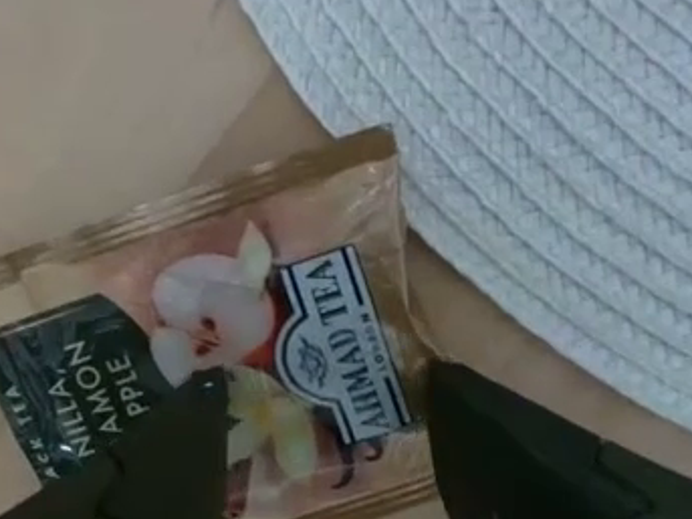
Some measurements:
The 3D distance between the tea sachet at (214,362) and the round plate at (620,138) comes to 75 millimetres.
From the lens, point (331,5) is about 106 millimetres away.
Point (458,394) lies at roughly 93 millimetres from the camera.
